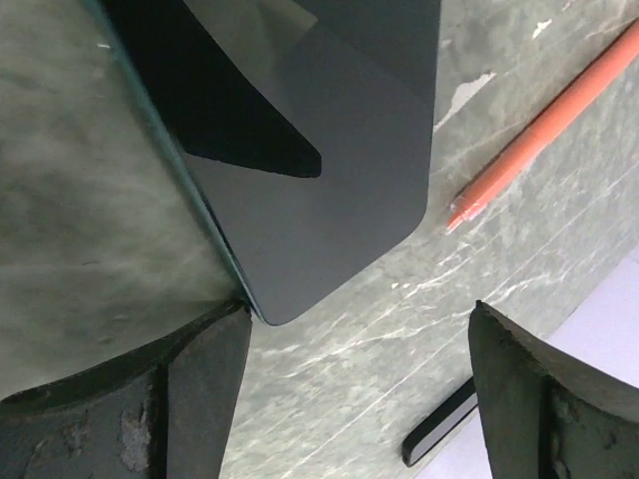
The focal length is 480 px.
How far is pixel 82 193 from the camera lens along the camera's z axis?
100 millimetres

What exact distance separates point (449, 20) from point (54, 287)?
118 mm

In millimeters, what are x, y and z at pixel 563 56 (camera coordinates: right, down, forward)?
(97, -73, 184)

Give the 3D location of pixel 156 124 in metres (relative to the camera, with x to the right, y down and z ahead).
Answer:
(-0.031, -0.022, 0.099)

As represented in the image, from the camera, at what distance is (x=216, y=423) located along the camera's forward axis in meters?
0.12

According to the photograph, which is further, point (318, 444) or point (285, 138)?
point (318, 444)

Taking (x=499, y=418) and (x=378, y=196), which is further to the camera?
(x=378, y=196)

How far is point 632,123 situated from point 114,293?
32.0cm

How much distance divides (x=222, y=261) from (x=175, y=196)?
0.03 metres

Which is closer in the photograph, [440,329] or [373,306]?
[373,306]

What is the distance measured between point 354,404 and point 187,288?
181 millimetres

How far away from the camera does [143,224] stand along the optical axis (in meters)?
0.11

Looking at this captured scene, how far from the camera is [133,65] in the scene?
0.09 meters

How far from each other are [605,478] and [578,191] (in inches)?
11.72

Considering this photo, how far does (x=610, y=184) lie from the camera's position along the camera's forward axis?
13.88 inches

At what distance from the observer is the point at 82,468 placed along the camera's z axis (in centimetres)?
7.0

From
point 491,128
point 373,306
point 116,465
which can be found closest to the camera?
point 116,465

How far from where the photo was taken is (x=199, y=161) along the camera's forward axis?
0.11m

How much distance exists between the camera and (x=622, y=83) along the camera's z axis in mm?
242

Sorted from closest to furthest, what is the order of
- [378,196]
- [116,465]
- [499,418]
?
1. [116,465]
2. [499,418]
3. [378,196]

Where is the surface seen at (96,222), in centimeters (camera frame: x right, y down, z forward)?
(-4.6, -0.3, 10.6)

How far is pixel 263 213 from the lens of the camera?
0.13 metres

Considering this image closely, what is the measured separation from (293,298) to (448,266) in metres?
0.11
